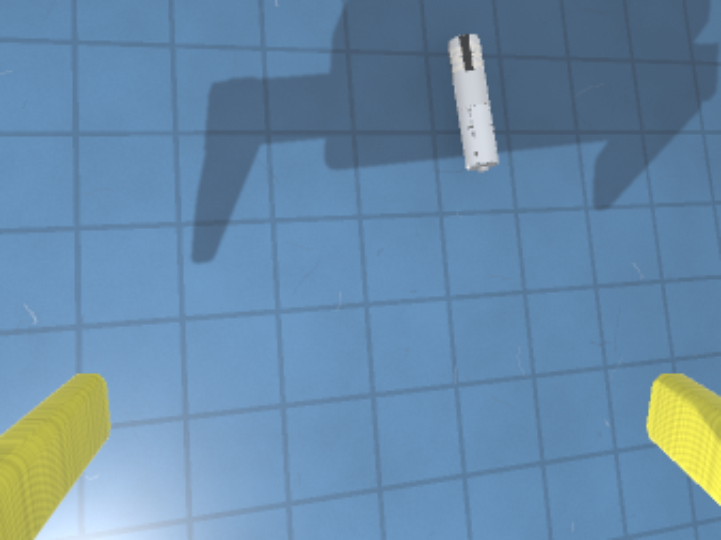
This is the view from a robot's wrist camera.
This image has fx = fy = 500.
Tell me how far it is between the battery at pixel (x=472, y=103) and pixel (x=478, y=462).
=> It's about 4.5 in.
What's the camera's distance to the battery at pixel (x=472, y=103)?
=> 6.4 in or so.
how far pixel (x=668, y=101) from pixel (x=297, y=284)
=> My estimate is 6.3 in.
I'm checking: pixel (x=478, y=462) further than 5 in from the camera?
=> Yes
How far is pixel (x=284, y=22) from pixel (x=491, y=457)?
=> Straight line: 6.2 in.
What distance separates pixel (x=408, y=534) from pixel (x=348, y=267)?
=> Somewhere around 3.3 in.
